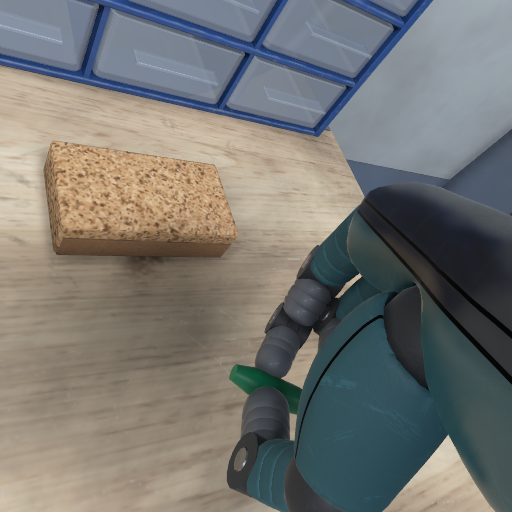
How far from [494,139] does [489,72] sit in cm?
22.1

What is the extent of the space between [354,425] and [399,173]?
0.894 m

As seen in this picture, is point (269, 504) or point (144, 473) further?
point (144, 473)

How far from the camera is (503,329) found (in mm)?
64

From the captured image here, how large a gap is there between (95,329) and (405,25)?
34.5 centimetres

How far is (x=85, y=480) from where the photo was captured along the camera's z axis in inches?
8.14

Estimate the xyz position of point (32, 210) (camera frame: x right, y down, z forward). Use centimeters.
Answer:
(-12.9, -2.6, 26.6)

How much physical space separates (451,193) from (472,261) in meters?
0.044

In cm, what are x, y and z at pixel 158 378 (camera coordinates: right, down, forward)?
(-5.3, 6.6, 25.0)

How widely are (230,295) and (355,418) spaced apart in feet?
0.728

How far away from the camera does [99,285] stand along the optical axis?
26.2 centimetres

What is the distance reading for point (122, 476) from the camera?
0.706ft

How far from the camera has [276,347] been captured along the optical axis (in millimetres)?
169

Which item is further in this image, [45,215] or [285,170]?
[285,170]

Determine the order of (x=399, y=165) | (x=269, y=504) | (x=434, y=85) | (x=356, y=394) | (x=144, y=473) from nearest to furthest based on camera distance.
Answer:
(x=356, y=394)
(x=269, y=504)
(x=144, y=473)
(x=434, y=85)
(x=399, y=165)

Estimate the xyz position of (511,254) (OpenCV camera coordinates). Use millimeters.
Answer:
(39, 0, 71)

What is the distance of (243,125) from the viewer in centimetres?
42.4

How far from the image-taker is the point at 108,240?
25.9 cm

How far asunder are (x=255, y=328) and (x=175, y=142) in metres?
0.162

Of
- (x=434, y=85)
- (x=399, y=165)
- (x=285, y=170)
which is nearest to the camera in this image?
(x=285, y=170)

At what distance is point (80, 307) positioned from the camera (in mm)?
249

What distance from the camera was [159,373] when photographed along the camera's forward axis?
0.252 meters

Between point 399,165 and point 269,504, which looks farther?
point 399,165
